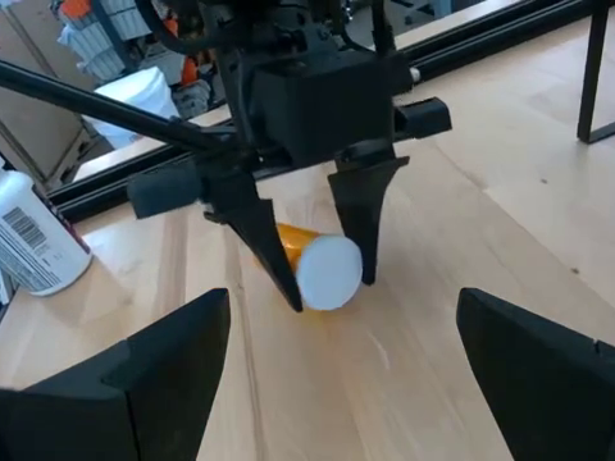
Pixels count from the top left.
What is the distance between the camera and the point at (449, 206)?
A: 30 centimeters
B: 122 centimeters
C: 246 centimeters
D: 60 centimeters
A
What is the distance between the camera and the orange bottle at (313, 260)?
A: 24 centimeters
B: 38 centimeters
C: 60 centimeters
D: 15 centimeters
A
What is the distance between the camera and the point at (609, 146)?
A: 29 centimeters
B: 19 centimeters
A
